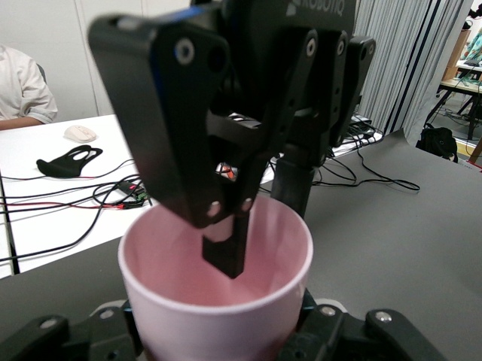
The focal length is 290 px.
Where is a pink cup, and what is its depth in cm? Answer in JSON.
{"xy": [196, 313], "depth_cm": 7.7}
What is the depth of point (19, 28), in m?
1.615
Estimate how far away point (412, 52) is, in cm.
94.9
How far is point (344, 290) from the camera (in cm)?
48.7
